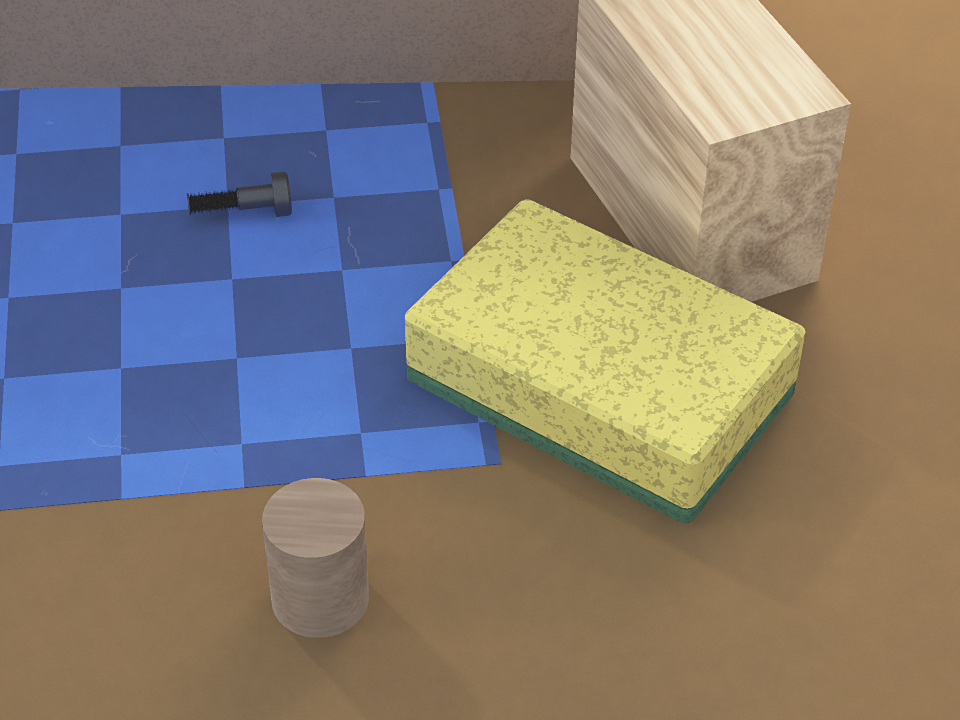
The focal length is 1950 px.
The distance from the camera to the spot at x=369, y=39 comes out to 70.6 centimeters.
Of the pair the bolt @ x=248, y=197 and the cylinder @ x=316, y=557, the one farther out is the bolt.
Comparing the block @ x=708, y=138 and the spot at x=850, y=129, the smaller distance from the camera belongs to the block @ x=708, y=138.
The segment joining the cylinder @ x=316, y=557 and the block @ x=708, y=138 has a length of 17.5 centimeters.
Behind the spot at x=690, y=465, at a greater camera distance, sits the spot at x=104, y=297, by 8.4 centimeters.
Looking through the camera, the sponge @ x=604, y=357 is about 58.3 centimeters away.
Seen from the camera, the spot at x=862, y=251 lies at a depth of 66.0 centimeters.
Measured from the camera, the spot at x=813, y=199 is 62.0 centimeters away.
